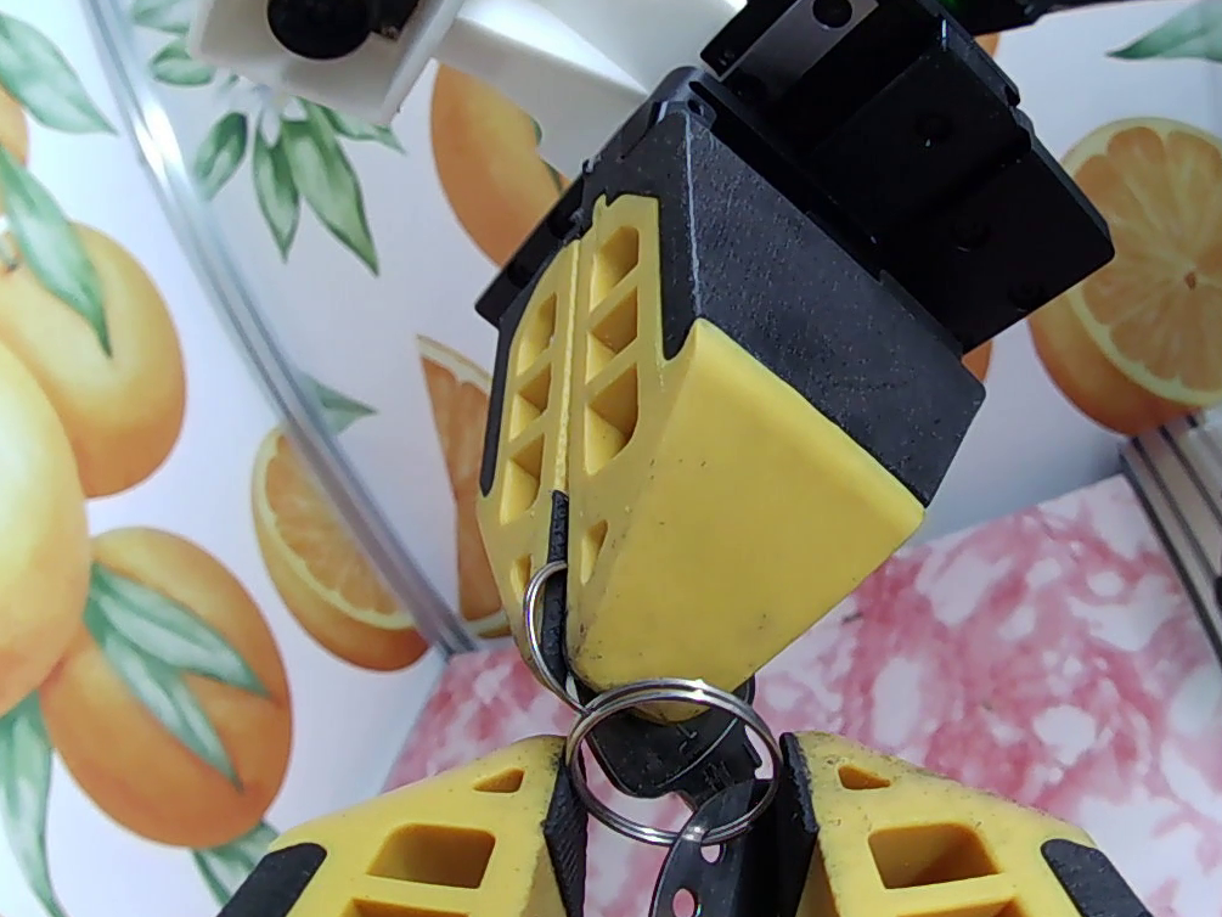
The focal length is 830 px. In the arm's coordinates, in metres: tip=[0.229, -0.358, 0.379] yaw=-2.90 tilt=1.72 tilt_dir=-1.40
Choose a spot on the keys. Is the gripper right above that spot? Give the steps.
Keys: at (698, 906)
Spot straight below the gripper: (634, 741)
Gap right in the image ≈ 0.003 m
Gap up in the image ≈ -0.020 m
Image right, in the arm's axes = (cos(yaw), sin(yaw)) = (cos(-2.90), sin(-2.90)) = (-0.971, -0.239)
Image up, in the arm's axes = (-sin(yaw), cos(yaw)) = (0.239, -0.971)
Move = gap right × image right + gap up × image up = 0.003 × (-0.971, -0.239) + (-0.020) × (0.239, -0.971) = (-0.008, 0.019) m
Target = tip + move = (0.229, -0.358) + (-0.008, 0.019) = (0.221, -0.339) m
Length of the move = √((-0.008)² + 0.019²) = 0.021 m
Lined up (within 0.02 m)? 0.021 ≥ 0.02, so no
